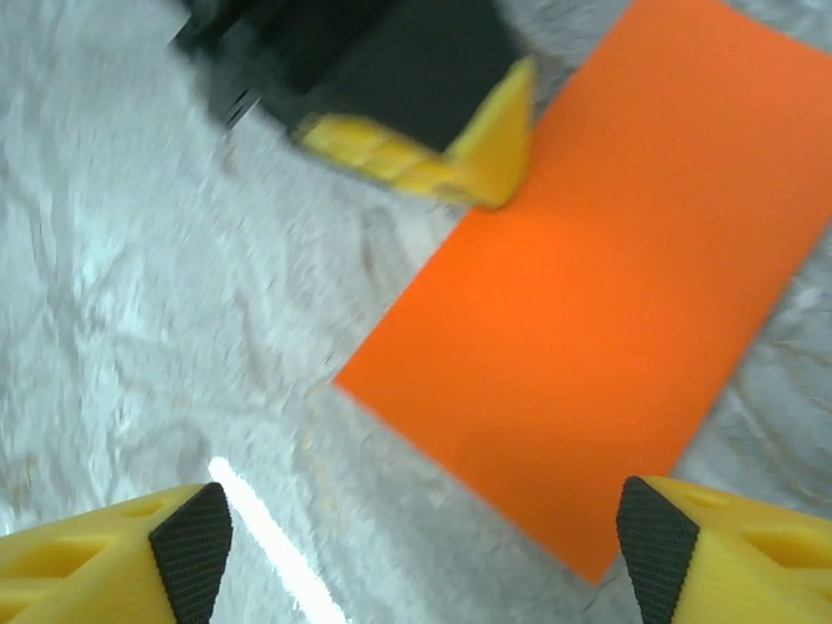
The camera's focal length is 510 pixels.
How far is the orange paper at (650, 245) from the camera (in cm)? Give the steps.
Physical span ≈ 19.3 cm
Endpoints: (464, 482), (807, 47)
Apparent span = √((807 − 464)² + (482 − 47)²) = 554 px
Depth = focal length × physical span / apparent span = 510 × 19.3 / 554 = 17.8 cm
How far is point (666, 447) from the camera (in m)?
0.153
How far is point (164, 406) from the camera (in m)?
0.202
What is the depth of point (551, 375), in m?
0.164
